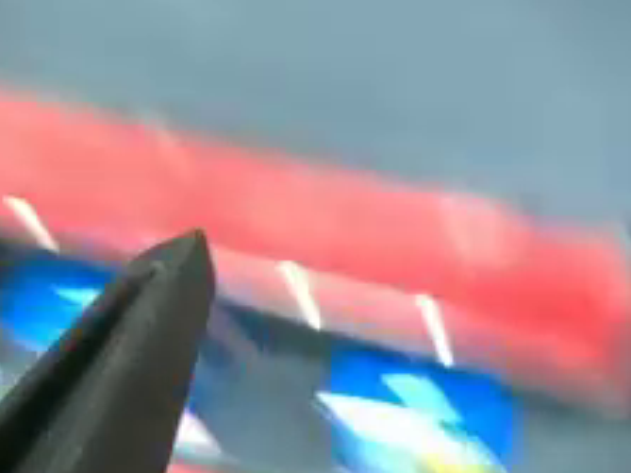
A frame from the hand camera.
**Question:** which of the spot at (154, 295) and the spot at (38, 111) does the camera see from farther away
**Answer:** the spot at (38, 111)

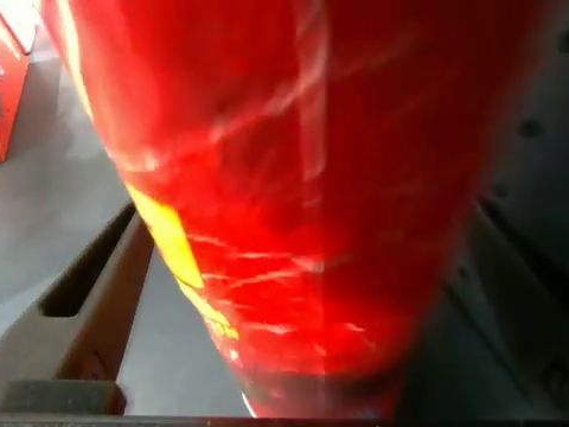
**Question:** which of the spot at (197, 406) and the spot at (20, 303) does the camera see from farther away
**Answer:** the spot at (20, 303)

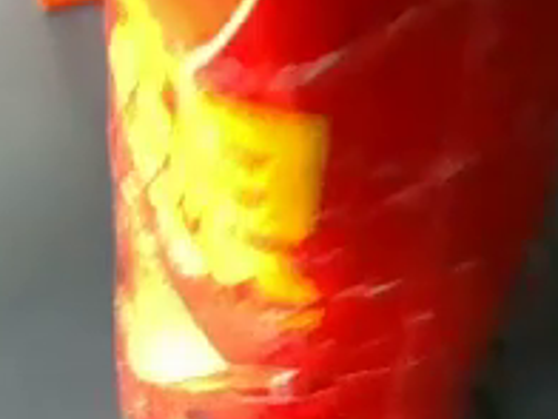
**Question:** which of the spot at (214, 406) and the spot at (64, 329) does the camera see from farther away
**Answer:** the spot at (64, 329)

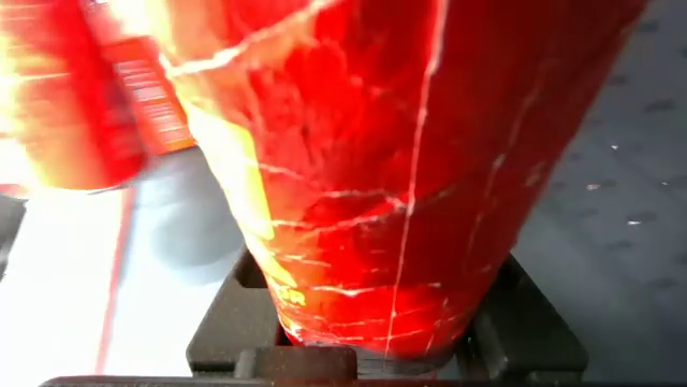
**Question:** which of the spot at (178, 120) and the spot at (581, 189) does the camera see from farther away
**Answer:** the spot at (178, 120)

